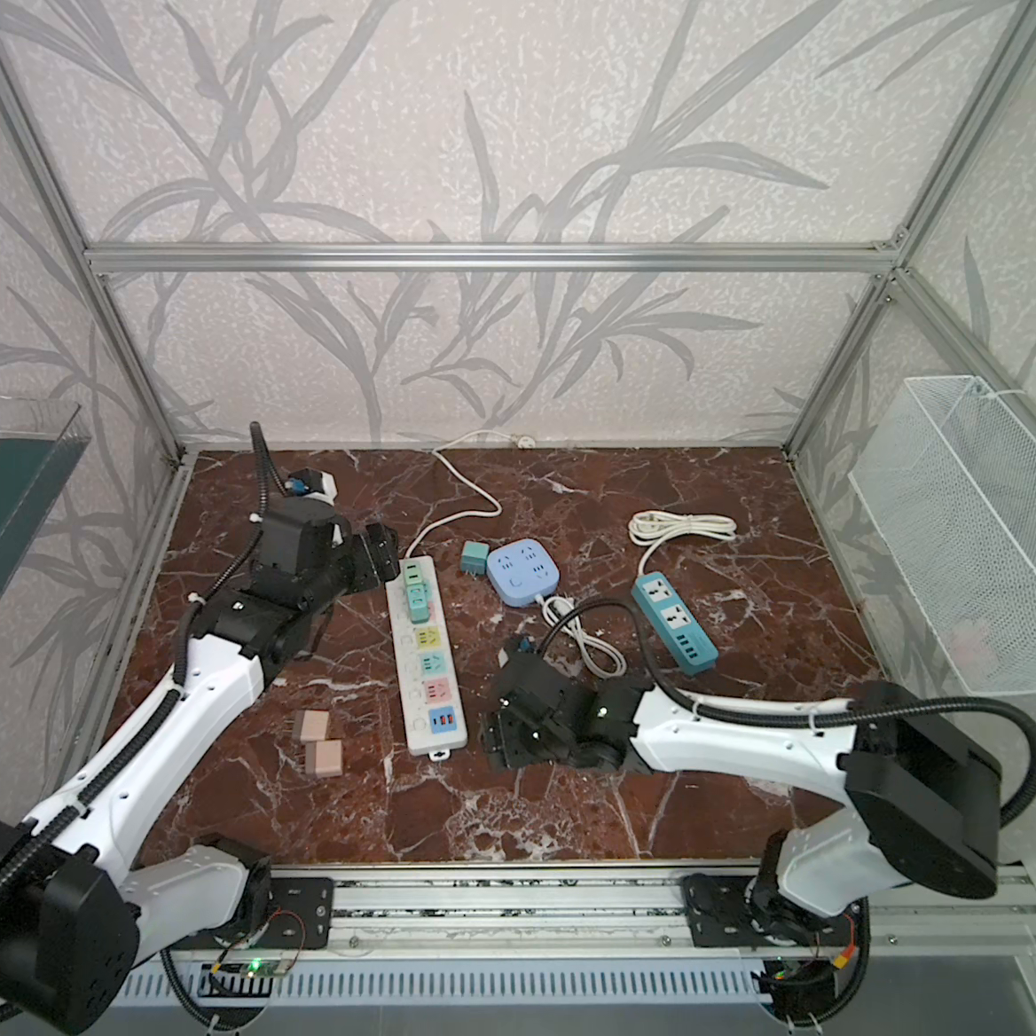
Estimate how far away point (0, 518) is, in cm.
65.6
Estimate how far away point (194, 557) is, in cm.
108.9
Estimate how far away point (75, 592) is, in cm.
98.7
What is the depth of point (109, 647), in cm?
103.9
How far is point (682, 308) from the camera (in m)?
1.070
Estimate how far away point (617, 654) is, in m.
0.972
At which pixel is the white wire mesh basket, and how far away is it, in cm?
(992, 582), 80.8 cm
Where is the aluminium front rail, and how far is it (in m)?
(513, 914), 0.771 m
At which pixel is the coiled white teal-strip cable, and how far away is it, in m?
(646, 526), 1.101 m
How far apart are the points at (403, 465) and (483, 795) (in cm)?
60.5
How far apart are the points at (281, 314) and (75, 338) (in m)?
0.307
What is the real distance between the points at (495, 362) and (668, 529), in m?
0.414
